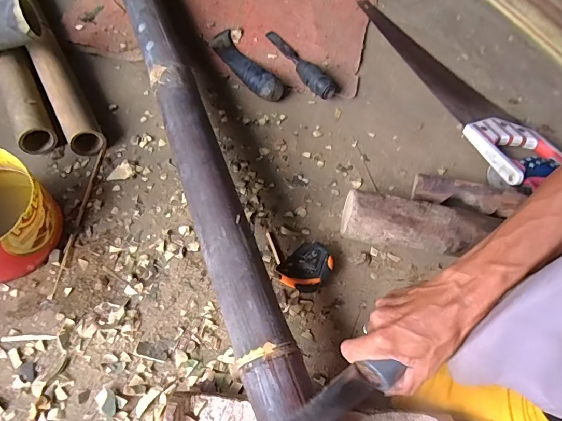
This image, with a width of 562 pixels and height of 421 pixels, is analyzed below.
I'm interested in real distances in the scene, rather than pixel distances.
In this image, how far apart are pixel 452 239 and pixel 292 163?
26.2cm

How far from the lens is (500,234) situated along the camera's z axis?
34.5cm

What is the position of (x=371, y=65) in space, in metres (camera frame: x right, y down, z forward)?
(0.168, -0.268, 0.718)

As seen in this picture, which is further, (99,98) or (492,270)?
(99,98)

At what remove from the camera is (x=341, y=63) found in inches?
28.21

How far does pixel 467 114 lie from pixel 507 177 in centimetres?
12.8

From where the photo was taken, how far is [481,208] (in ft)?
1.805

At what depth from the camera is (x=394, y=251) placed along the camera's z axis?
0.557m

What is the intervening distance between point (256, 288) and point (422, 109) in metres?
0.457

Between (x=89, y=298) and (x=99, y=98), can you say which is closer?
(x=89, y=298)

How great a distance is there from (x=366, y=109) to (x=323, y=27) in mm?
203

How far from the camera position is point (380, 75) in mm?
704

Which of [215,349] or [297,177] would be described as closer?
[215,349]

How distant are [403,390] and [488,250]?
0.150 metres

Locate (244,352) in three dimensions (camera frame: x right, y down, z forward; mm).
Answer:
(-36, 142, 388)

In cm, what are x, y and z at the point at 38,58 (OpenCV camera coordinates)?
(-39.2, -24.6, 62.8)

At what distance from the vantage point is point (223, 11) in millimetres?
764

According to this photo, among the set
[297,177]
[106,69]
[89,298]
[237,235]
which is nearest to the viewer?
[237,235]

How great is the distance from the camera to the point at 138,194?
582 millimetres

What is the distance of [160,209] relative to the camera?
0.573 meters

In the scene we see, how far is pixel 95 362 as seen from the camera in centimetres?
47.1

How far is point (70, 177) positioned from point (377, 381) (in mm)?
512

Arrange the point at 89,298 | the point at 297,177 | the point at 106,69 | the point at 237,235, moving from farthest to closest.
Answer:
the point at 106,69
the point at 297,177
the point at 89,298
the point at 237,235
